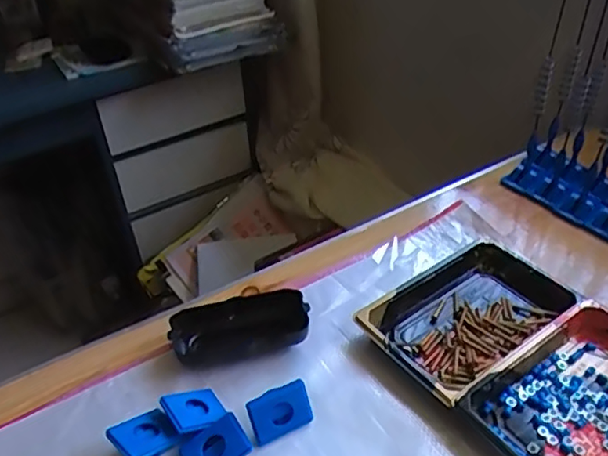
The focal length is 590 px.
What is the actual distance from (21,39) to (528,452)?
1.192 m

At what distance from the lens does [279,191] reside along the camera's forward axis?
4.106ft

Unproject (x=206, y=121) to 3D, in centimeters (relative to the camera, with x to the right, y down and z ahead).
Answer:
(-20.7, -22.5, 125.1)

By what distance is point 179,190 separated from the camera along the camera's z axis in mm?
1362

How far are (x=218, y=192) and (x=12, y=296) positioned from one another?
0.746 metres

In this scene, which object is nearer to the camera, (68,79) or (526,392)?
(526,392)

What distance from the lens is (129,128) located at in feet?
3.750

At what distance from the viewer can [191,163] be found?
1.321 meters

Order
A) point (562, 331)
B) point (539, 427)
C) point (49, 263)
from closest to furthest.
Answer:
1. point (539, 427)
2. point (562, 331)
3. point (49, 263)

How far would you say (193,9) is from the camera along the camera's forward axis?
1.070 meters

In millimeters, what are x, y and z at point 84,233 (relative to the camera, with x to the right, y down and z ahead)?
(-581, 13, 1559)

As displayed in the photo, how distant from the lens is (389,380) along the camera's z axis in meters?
0.454

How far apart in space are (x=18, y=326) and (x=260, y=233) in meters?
0.872

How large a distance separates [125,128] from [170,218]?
242mm

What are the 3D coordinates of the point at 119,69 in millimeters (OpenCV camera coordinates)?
(-342, -294, 1092)

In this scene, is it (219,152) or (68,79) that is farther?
(219,152)

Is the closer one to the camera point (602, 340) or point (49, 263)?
point (602, 340)

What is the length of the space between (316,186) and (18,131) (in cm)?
56.8

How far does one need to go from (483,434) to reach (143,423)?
0.237m

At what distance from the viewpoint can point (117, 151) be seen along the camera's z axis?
1167mm

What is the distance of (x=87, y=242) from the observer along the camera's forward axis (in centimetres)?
158.9

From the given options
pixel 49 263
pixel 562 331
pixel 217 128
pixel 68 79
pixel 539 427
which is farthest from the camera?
pixel 49 263

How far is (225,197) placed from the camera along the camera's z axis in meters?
1.327
